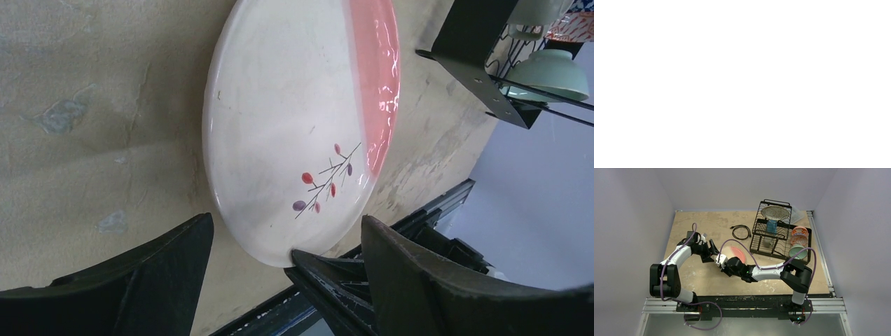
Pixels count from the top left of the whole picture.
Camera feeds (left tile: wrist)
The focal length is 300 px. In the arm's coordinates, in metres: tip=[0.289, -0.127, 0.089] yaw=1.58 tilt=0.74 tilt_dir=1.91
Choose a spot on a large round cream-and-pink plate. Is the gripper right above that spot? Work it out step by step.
Large round cream-and-pink plate: pixel (294, 119)
Spot straight below the gripper: (241, 181)
Error right in the picture ≈ 0.050 m
Error up in the picture ≈ 0.019 m
Picture right, in the arm's axes = (cos(yaw), sin(yaw)) = (cos(1.58), sin(1.58)) = (-0.009, 1.000)
Picture up, in the arm's axes = (-sin(yaw), cos(yaw)) = (-1.000, -0.009)
Move = error right × picture right + error up × picture up = 0.050 × (-0.009, 1.000) + 0.019 × (-1.000, -0.009) = (-0.019, 0.050) m
Target = tip + move = (0.289, -0.127) + (-0.019, 0.050) = (0.270, -0.077) m
Distance to move = √((-0.019)² + 0.050²) = 0.053 m
Lined up (within 0.02 m)? 0.053 ≥ 0.02, so no
